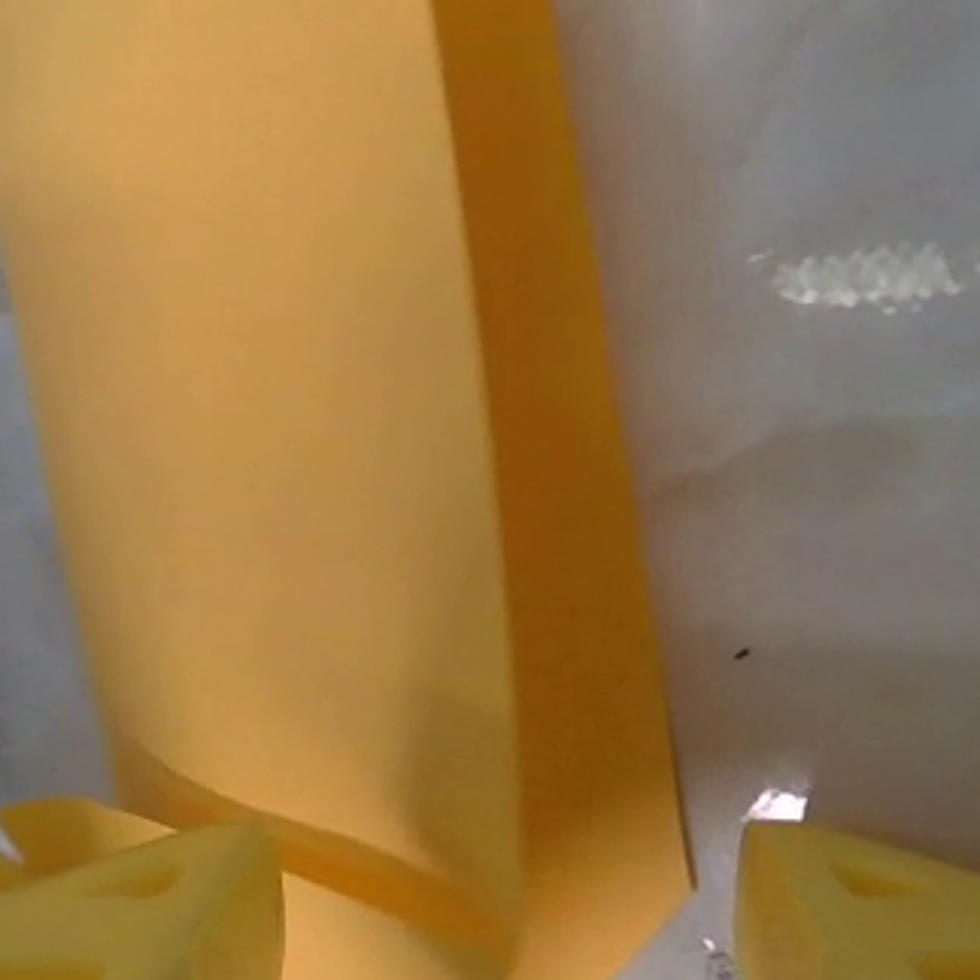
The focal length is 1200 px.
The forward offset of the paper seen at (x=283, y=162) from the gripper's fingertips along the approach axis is 4.1 centimeters.
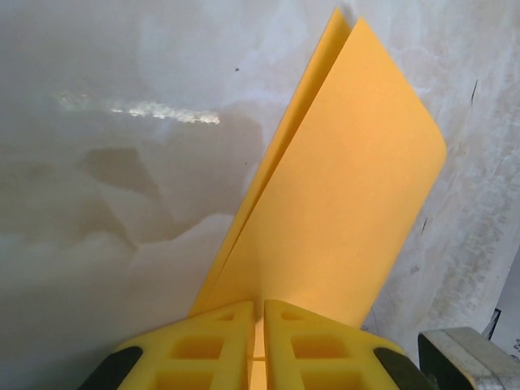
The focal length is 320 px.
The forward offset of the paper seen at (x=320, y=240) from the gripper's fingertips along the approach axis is 1.8 centimeters.
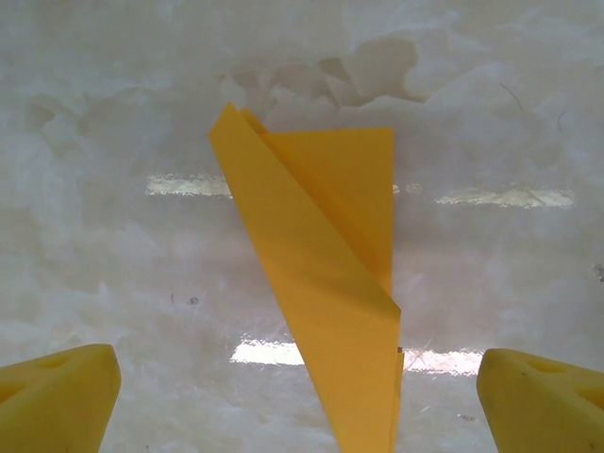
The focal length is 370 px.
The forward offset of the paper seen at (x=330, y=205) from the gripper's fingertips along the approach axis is 6.6 centimeters.
